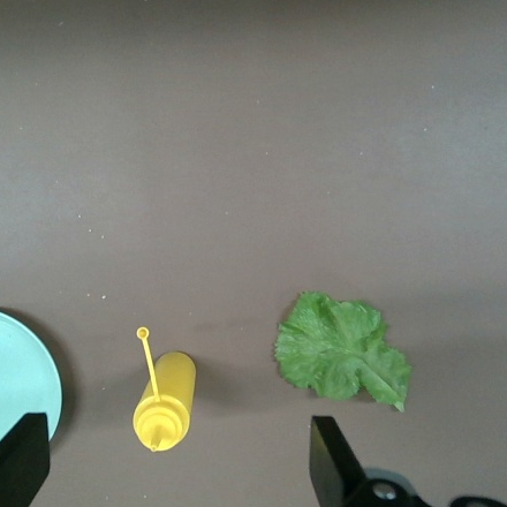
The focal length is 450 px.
Q1. Tallying items from right to left across the image, does the lettuce get tallied before the yellow squeeze bottle at x=163, y=410?
A1. yes

Q2. Counting sideways only, which of the lettuce or the yellow squeeze bottle at x=163, y=410 sits farther from the left side of the frame?
A2. the lettuce

